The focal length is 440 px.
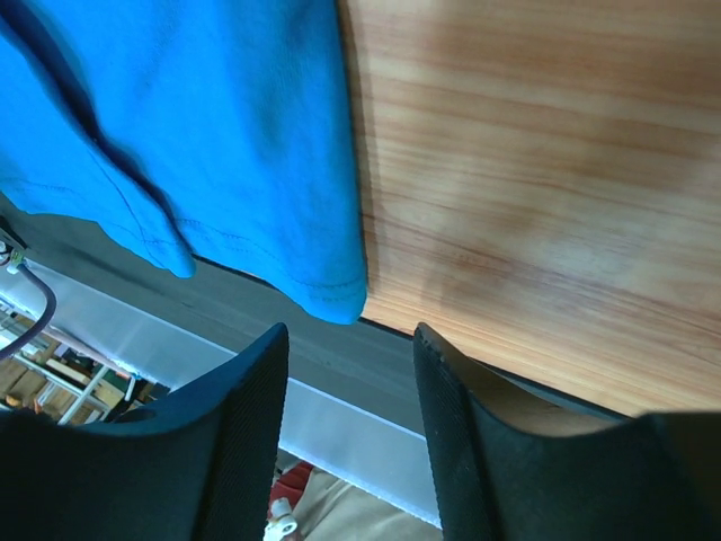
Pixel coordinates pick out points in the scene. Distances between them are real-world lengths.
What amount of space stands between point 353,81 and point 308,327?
0.475ft

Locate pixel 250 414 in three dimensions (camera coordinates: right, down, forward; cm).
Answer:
(-2.2, 3.1, 9.2)

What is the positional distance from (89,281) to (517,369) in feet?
1.116

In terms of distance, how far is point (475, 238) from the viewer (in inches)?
4.61

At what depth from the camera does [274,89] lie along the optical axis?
0.098 meters

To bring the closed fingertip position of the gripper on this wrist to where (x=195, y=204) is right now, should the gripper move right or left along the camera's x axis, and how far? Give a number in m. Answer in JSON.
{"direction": "left", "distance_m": 0.058}

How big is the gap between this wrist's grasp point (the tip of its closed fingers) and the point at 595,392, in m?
0.089

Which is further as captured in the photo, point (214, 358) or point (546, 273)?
point (214, 358)

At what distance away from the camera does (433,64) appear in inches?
3.27

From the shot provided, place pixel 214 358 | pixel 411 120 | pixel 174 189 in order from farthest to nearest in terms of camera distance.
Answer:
1. pixel 214 358
2. pixel 174 189
3. pixel 411 120

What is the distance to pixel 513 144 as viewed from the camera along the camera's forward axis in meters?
0.089

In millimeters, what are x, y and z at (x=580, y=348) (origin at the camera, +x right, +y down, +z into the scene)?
(71, 25, 136)

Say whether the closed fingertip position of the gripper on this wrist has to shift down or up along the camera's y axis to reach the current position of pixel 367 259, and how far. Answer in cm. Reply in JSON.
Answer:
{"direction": "up", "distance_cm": 2.3}

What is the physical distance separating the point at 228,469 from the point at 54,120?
0.473 feet

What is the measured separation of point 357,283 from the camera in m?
0.148

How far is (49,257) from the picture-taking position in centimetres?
35.4

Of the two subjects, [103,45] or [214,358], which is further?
[214,358]

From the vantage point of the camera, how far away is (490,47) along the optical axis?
0.248 feet

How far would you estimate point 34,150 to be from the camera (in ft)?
0.601

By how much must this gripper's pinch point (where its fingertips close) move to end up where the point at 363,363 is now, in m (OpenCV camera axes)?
(0.005, 0.028, 0.075)

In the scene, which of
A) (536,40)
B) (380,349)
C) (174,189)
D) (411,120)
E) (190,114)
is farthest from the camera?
(380,349)

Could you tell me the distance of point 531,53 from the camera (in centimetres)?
7.3

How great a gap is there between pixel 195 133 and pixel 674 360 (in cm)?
15.1

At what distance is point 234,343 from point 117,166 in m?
0.171

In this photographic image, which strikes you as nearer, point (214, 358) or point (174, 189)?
point (174, 189)

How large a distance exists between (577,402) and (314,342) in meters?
0.126

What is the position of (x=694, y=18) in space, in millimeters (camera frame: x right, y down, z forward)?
(47, -35, 60)
